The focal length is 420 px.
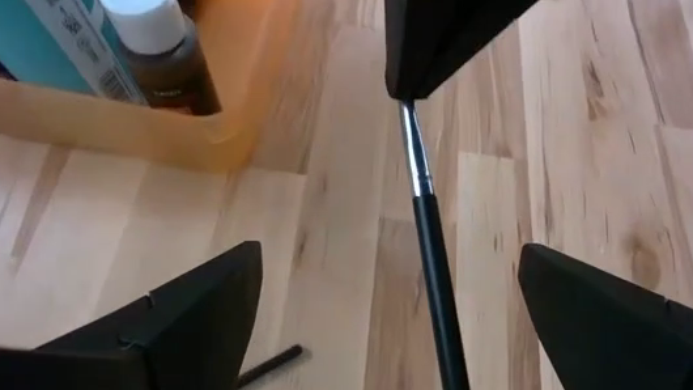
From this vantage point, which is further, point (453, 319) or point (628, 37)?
point (628, 37)

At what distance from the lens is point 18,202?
22.6 cm

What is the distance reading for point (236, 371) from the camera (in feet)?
0.307

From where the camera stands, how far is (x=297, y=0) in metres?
0.295

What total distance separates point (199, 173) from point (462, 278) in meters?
0.157

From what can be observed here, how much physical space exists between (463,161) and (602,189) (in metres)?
0.087

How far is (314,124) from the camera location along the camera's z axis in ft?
0.847

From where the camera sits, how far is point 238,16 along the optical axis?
0.942 feet

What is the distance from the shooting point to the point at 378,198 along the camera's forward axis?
0.242 m

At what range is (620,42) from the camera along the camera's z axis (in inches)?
12.04

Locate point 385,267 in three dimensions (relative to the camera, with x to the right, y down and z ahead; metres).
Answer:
(0.021, 0.039, 0.226)

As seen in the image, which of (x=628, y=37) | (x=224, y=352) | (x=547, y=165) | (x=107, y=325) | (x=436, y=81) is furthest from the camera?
(x=628, y=37)

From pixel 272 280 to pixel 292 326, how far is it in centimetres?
2.5

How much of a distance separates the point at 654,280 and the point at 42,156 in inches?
13.82

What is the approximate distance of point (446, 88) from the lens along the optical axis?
0.909ft

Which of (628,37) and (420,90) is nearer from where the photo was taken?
(420,90)

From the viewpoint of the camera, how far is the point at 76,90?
19.7 cm

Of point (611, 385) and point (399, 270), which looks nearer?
point (611, 385)

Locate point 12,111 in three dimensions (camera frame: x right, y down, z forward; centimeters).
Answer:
(-16.3, -4.1, 20.7)

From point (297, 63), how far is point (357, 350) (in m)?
0.179

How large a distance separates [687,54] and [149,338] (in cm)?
39.2

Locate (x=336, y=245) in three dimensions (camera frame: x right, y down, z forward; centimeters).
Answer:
(-0.5, 2.7, 22.9)

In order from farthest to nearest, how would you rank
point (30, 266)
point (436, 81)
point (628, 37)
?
point (628, 37)
point (30, 266)
point (436, 81)
